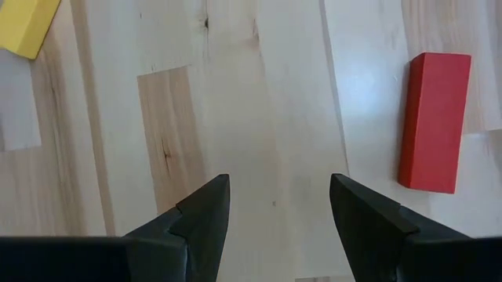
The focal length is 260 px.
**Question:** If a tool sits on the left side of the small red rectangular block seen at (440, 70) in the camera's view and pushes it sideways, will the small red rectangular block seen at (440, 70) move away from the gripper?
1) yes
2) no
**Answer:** 1)

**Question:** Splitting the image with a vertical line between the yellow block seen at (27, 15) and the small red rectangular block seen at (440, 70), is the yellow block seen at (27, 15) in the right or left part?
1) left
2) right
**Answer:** 1)

